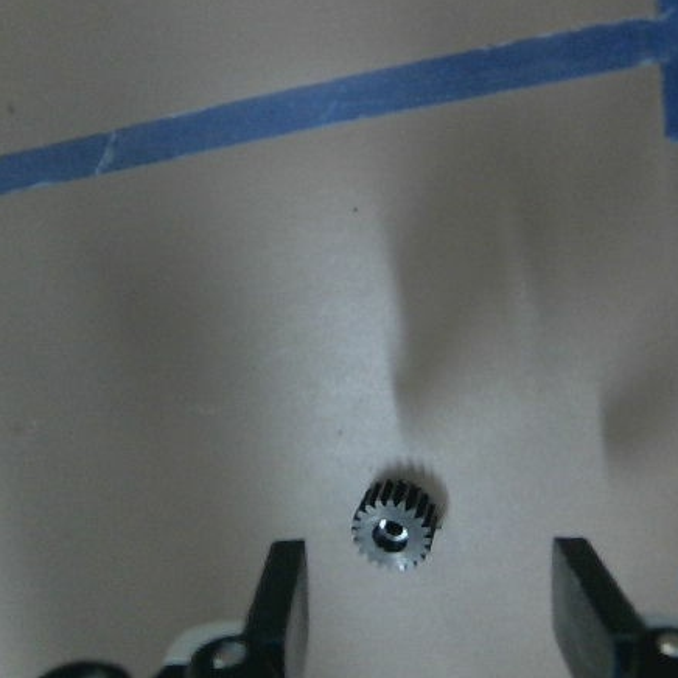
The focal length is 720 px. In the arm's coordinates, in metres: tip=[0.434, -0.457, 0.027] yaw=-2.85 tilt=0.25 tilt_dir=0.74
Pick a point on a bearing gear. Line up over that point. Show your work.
Bearing gear: at (398, 532)
Going straight down, the gripper lands at: (449, 503)
Offset right in the picture ≈ -0.014 m
Offset up in the picture ≈ -0.007 m
Picture right, in the arm's axes = (cos(yaw), sin(yaw)) = (cos(-2.85), sin(-2.85)) = (-0.958, -0.287)
Picture up, in the arm's axes = (-sin(yaw), cos(yaw)) = (0.287, -0.958)
Move = offset right × picture right + offset up × picture up = -0.014 × (-0.958, -0.287) + (-0.007) × (0.287, -0.958) = (0.011, 0.011) m
Target = tip + move = (0.434, -0.457) + (0.011, 0.011) = (0.445, -0.446) m
Length of the move = √(0.011² + 0.011²) = 0.016 m
Lined up to begin with (within 0.02 m)? 0.016 < 0.02, so yes
